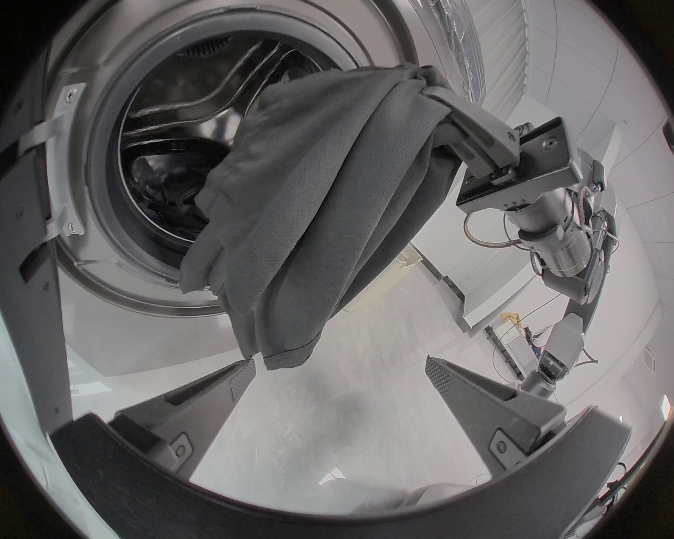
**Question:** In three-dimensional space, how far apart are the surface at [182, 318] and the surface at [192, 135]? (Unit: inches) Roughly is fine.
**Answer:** roughly 14 inches

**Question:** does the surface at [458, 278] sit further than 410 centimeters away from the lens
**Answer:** no

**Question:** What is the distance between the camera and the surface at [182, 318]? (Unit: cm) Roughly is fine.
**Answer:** roughly 23 centimeters

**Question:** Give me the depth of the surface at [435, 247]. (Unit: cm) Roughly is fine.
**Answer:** roughly 225 centimeters

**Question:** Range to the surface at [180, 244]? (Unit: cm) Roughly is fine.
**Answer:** roughly 21 centimeters

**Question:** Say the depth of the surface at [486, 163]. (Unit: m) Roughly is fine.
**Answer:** roughly 0.09 meters

